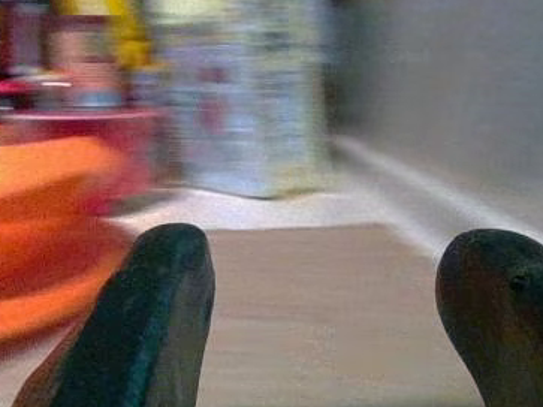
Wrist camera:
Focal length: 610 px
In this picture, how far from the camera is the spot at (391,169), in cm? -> 49.3 centimeters
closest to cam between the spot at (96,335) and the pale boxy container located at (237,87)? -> the spot at (96,335)
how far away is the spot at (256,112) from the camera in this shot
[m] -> 0.510 meters
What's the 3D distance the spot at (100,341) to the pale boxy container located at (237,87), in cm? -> 45.4 centimeters
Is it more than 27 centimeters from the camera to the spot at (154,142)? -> yes
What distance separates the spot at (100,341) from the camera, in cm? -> 6.5 centimeters
